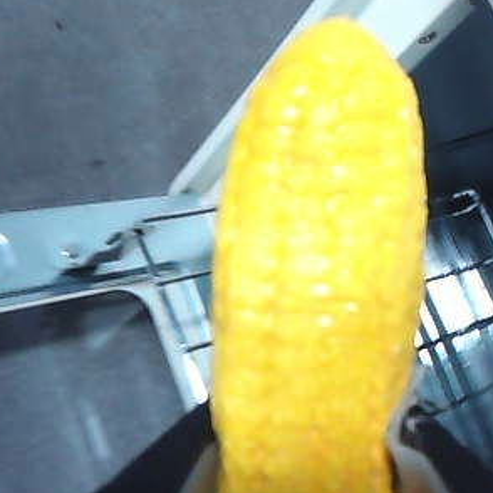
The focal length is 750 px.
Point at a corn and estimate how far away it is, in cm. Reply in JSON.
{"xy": [322, 205], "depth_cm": 10.5}
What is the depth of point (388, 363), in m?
0.109
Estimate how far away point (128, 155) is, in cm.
33.7
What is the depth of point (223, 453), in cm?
11.0
